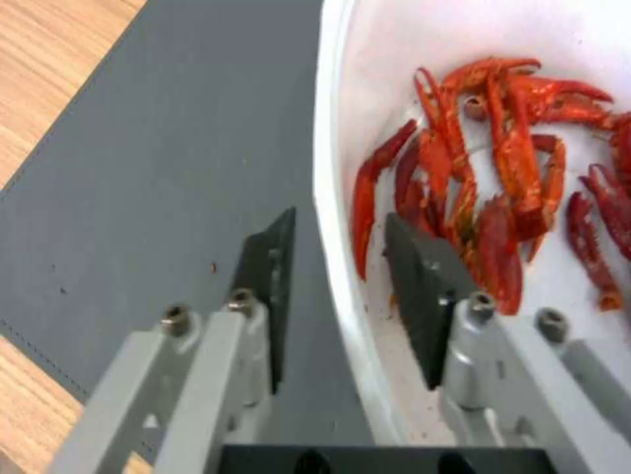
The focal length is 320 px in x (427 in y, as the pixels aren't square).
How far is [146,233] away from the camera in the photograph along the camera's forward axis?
7.11 inches

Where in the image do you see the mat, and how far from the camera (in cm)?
(164, 164), 19.2 cm

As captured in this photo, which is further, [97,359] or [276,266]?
[97,359]

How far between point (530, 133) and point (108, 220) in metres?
0.243

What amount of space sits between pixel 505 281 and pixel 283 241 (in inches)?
3.79

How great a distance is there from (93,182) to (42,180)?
29 mm

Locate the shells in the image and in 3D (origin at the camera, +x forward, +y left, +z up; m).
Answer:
(516, 169), at (0.160, -0.102, 0.026)

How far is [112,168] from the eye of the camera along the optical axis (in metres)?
0.190

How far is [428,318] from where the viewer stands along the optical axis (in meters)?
0.094

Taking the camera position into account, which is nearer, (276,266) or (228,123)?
(276,266)

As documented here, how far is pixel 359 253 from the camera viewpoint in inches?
6.30

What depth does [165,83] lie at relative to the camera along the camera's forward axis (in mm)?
206

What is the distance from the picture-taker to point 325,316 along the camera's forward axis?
172 millimetres

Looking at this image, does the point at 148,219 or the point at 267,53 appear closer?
the point at 148,219

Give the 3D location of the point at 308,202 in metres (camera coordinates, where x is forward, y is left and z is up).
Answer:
(0.188, 0.004, 0.016)

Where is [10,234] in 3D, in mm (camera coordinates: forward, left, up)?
(177, 172, 2)

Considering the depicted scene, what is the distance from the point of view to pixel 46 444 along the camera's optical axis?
15.2cm

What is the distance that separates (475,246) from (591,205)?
0.247ft

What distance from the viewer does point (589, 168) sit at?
167 millimetres
